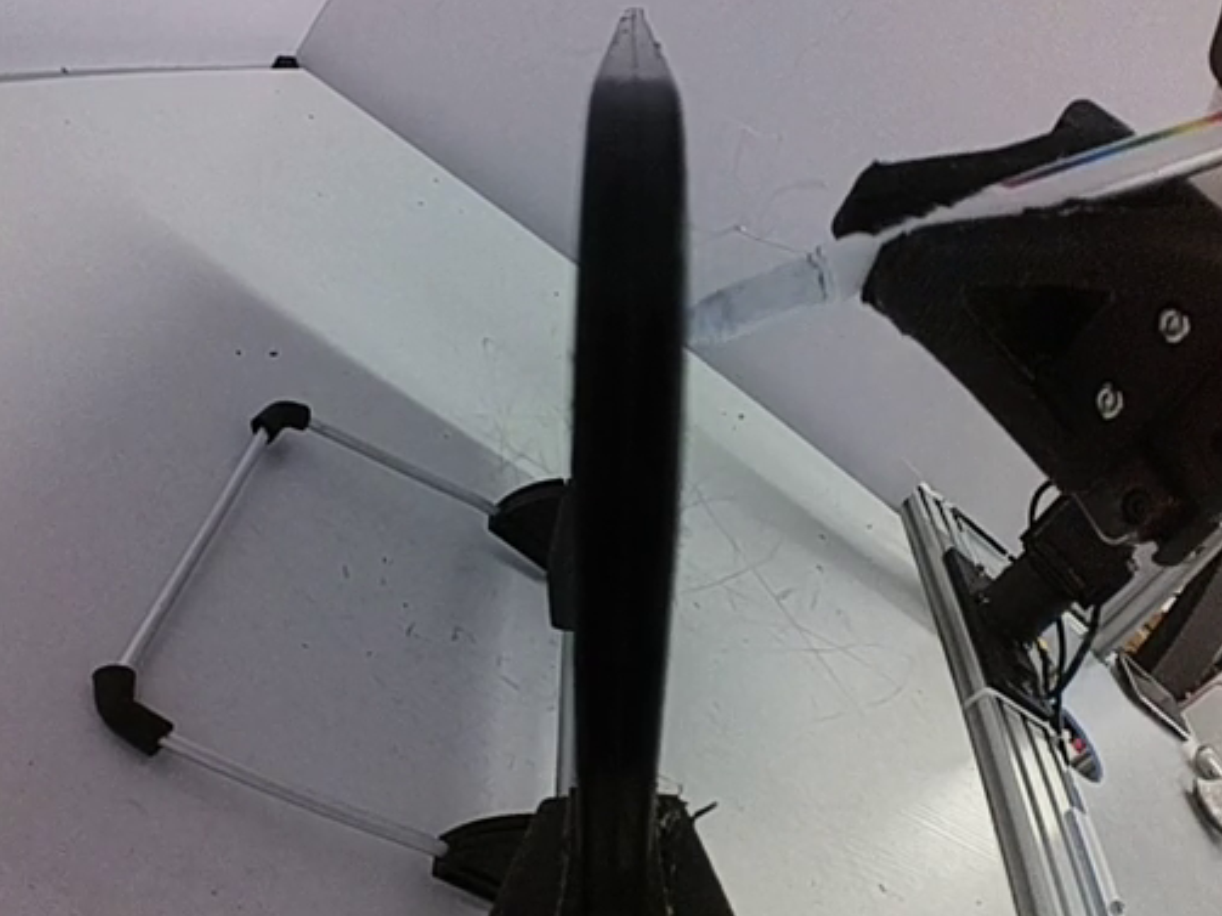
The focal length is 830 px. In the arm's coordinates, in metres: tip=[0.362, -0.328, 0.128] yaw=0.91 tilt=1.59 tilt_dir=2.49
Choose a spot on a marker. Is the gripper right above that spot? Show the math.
Marker: at (1150, 161)
Spot straight below the gripper: below the image
Gap right in the image ~ 0.044 m
Gap up in the image ~ 0.076 m
Image right, in the arm's axes = (cos(yaw), sin(yaw)) = (cos(0.91), sin(0.91)) = (0.614, 0.790)
Image up, in the arm's axes = (-sin(yaw), cos(yaw)) = (-0.790, 0.614)
Move = gap right * image right + gap up * image up = 0.044 * (0.614, 0.790) + 0.076 * (-0.790, 0.614) = (-0.033, 0.081) m
Goal = tip + move = (0.362, -0.328) + (-0.033, 0.081) = (0.329, -0.247) m
Length of the move = sqrt((-0.033)**2 + 0.081**2) = 0.087 m
Lined up (within 0.02 m)? 0.087 >= 0.02, so no
